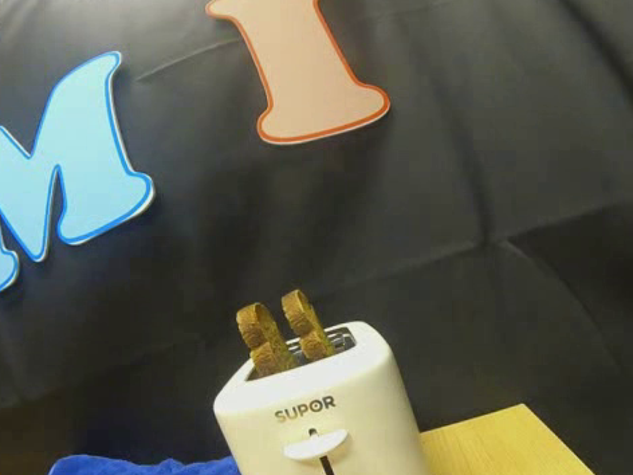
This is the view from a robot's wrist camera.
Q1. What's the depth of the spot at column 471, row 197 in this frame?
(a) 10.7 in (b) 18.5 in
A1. (b)

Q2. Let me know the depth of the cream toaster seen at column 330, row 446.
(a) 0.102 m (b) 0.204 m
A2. (b)

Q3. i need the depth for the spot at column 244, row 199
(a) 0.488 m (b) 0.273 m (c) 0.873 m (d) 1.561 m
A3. (a)

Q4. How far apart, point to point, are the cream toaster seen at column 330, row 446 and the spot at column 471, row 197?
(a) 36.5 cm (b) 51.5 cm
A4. (a)

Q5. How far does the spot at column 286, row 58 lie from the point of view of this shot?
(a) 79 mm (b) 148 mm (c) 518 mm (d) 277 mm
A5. (c)

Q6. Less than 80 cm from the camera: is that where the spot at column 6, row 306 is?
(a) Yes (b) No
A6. (a)

